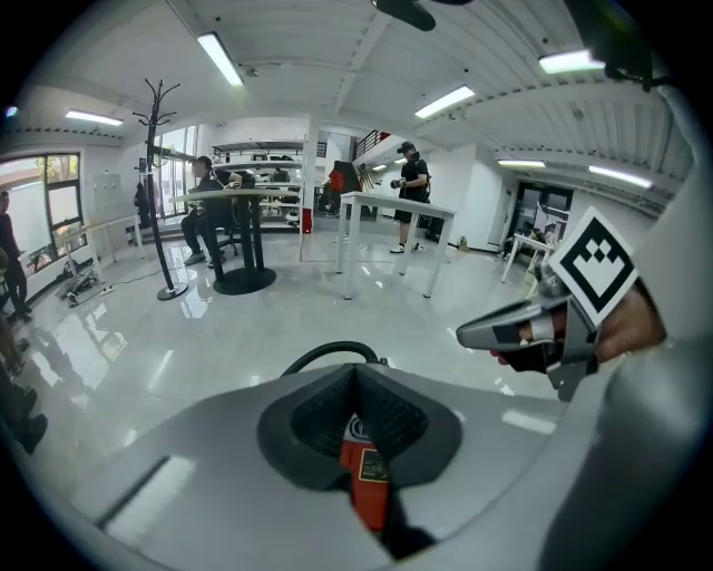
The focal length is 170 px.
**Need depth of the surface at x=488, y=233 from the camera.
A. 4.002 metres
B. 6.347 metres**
A

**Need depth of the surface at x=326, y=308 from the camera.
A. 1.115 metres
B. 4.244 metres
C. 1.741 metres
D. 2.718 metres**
A

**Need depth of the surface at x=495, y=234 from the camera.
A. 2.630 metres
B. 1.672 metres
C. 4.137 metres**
C

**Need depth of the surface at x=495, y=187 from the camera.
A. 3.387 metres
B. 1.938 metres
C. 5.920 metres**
A

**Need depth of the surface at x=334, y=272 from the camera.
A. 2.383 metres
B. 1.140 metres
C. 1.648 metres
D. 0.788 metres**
C

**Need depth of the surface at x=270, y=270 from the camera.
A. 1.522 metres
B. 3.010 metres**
A

